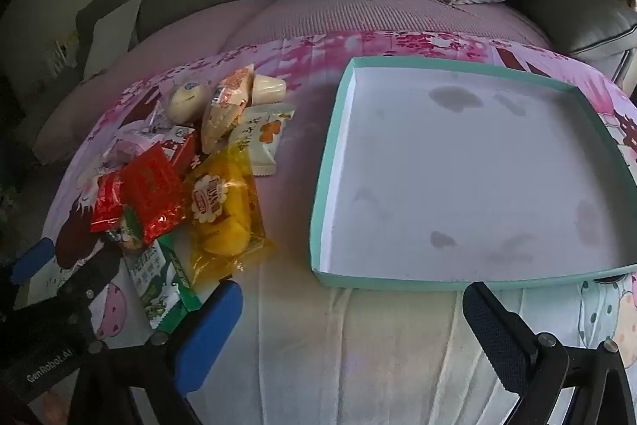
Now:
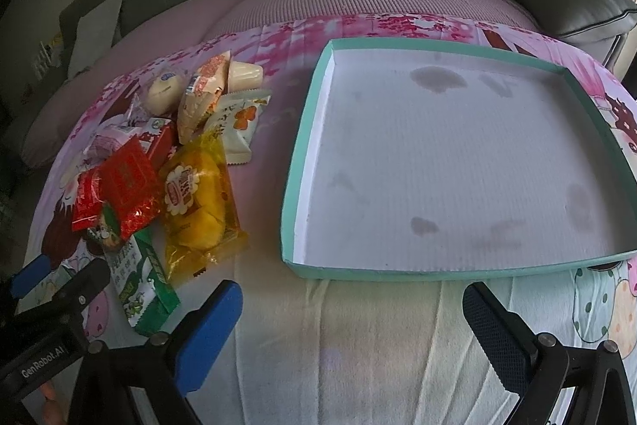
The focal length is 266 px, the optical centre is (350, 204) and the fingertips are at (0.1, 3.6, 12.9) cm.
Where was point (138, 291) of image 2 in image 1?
[161, 294]
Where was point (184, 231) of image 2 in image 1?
[211, 239]
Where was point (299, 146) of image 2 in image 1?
[326, 161]
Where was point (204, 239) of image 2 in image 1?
[231, 247]
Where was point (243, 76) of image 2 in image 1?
[266, 89]
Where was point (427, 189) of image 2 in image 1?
[445, 205]
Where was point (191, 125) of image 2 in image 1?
[216, 135]
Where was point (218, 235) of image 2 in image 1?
[244, 244]
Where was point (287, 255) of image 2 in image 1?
[315, 264]
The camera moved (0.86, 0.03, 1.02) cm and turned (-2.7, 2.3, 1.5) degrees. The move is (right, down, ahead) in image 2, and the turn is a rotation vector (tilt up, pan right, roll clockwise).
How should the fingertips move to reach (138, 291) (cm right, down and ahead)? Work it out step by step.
Match in image 1: (161, 294)
Lens distortion: too large to triangulate
Estimated depth ≈ 13.5 cm
Right of the camera ≈ -14.9 cm
Down from the camera ≈ 6.1 cm
Offset = (right, down, depth) - fingertips = (-14.9, 6.1, 13.5) - (0.1, 3.6, 12.9) = (-15.0, 2.5, 0.6) cm
Would closing now pinch that exact spot? no
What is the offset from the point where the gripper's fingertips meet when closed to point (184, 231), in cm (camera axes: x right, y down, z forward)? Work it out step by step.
Match in image 1: (211, 239)
Lens distortion: too large to triangulate
Estimated depth ≈ 14.8 cm
Right of the camera ≈ -10.8 cm
Down from the camera ≈ 1.8 cm
Offset = (right, down, depth) - fingertips = (-10.8, 1.8, 14.8) - (0.1, 3.6, 12.9) = (-10.9, -1.8, 1.9) cm
Would closing now pinch that exact spot? no
